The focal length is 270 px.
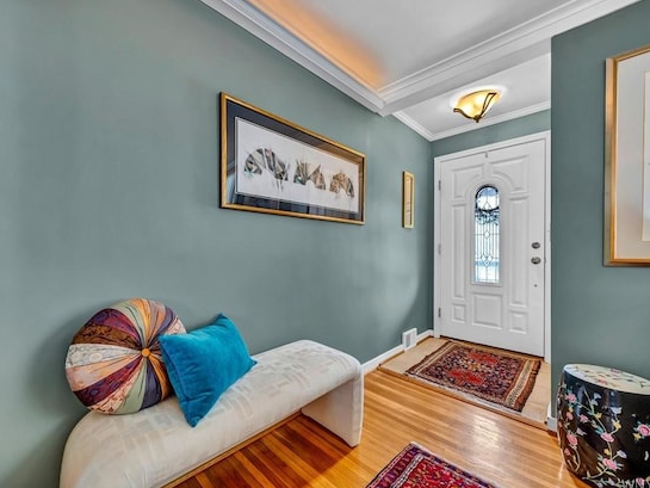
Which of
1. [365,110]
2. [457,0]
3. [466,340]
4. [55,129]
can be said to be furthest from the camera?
[466,340]

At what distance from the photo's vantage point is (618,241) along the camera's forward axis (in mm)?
1599

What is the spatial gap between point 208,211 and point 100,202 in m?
0.48

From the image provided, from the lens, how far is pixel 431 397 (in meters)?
2.14

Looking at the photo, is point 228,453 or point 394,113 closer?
point 228,453

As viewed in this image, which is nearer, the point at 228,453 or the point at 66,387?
the point at 66,387

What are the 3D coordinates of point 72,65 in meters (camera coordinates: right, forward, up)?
(-1.05, 1.07, 0.74)

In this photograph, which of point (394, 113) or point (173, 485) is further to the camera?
point (394, 113)

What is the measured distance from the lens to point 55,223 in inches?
40.6

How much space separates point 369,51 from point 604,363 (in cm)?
253

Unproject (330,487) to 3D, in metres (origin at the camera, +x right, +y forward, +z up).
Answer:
(0.02, 1.30, -1.18)

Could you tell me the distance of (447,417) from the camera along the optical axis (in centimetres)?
190

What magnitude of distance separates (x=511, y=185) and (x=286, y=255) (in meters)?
2.71

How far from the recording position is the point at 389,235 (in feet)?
9.60

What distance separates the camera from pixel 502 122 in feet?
10.4

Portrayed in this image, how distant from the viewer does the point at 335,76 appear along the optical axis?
214 centimetres

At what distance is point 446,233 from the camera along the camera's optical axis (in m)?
3.53

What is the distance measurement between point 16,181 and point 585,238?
2.83 m

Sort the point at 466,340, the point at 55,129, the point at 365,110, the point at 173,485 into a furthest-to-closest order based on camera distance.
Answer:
the point at 466,340 > the point at 365,110 > the point at 173,485 > the point at 55,129

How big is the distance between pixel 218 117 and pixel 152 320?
114 centimetres

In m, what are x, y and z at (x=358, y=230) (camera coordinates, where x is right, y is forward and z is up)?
(0.30, 2.52, 0.12)

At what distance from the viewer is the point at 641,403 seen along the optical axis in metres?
1.29

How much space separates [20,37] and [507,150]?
382cm
